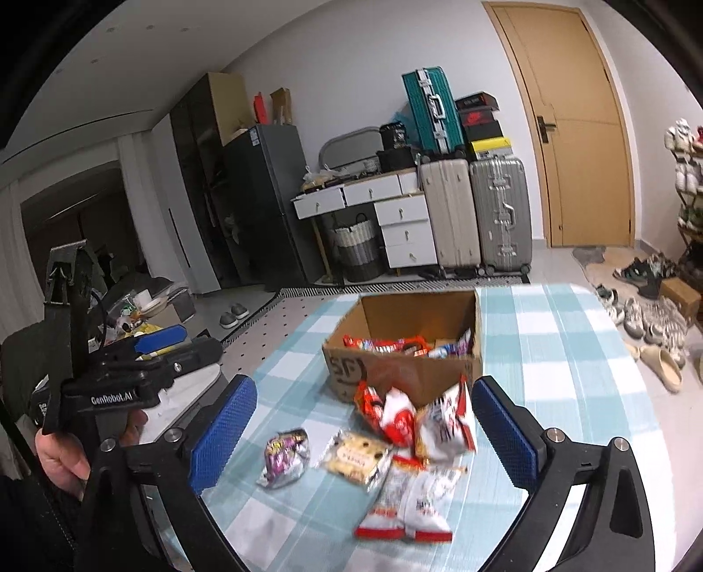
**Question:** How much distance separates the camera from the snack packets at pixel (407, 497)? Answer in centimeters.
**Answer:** Its depth is about 19.1 cm.

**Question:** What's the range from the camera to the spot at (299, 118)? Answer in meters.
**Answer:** About 2.038 m from the camera.

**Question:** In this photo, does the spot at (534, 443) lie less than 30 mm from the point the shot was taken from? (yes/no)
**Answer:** no

